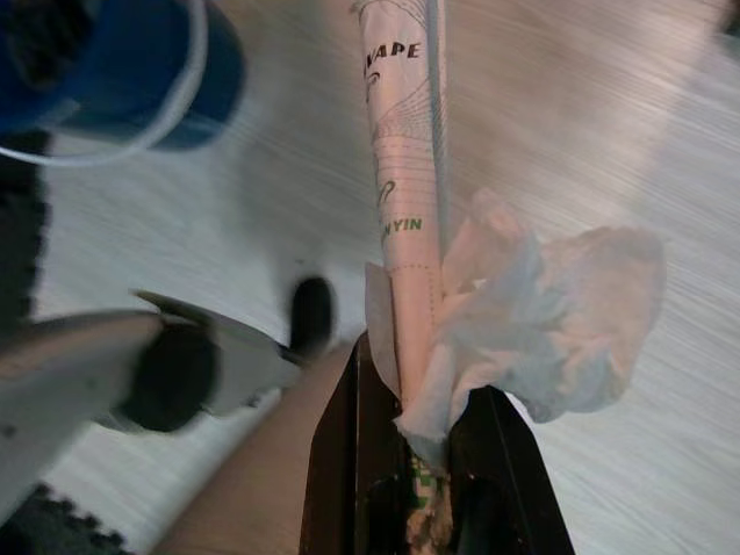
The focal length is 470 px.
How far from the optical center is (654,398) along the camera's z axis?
567 mm

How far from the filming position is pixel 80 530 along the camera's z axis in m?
0.788

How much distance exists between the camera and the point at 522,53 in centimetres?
56.7

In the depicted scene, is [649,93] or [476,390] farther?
[649,93]

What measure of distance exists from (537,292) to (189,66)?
1.817 ft

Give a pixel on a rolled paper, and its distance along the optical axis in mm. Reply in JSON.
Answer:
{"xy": [403, 173], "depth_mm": 95}

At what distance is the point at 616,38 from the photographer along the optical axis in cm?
55.3

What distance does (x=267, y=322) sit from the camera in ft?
2.119

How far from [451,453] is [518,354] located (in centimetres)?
2.2

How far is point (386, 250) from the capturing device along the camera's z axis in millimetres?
90

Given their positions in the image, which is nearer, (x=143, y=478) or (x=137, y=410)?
(x=137, y=410)

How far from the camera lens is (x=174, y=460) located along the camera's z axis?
0.713m

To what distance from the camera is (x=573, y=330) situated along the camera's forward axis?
101 millimetres

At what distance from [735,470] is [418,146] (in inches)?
26.68

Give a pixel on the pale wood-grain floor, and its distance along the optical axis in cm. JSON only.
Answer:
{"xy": [648, 138], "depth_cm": 55.1}

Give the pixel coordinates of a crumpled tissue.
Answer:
(544,319)

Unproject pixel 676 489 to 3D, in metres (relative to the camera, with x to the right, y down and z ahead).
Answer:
(0.373, 0.258, 0.570)

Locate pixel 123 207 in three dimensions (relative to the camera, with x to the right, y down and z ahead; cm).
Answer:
(-36.3, -10.4, 68.7)

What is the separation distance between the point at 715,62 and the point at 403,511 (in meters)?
0.677

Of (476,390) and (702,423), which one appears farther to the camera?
(702,423)
